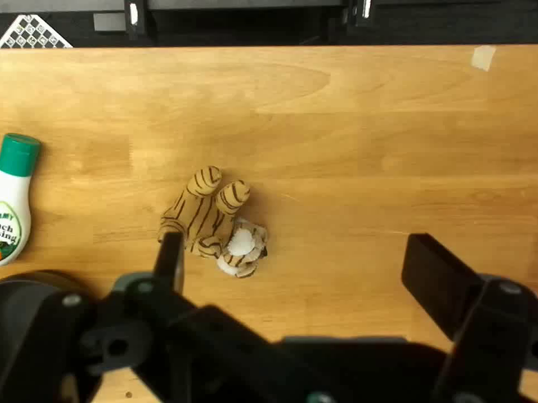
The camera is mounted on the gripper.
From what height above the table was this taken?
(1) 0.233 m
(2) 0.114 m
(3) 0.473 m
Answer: (3) 0.473 m
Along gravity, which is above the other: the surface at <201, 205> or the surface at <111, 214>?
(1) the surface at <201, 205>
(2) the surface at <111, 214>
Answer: (1) the surface at <201, 205>
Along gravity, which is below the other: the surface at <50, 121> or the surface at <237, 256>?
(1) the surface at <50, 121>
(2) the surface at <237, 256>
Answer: (1) the surface at <50, 121>
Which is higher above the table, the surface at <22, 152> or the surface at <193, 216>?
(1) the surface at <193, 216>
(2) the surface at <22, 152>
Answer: (1) the surface at <193, 216>
